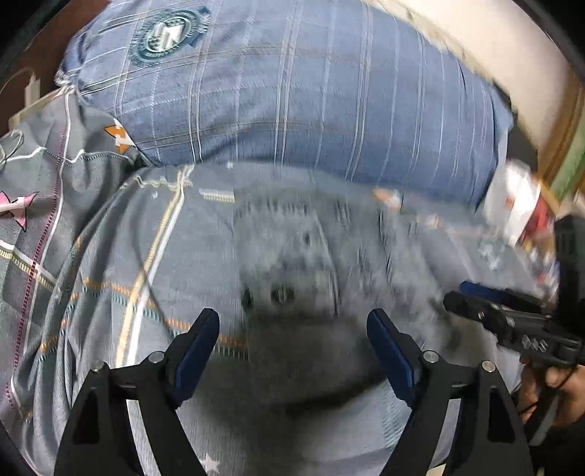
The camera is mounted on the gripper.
The point at (296, 164) sits 42.5 centimetres from the camera.
The point at (411, 155) has a depth from the camera of 44.1 centimetres.
The z-distance from the camera to the point at (198, 72) is 28.0 centimetres.
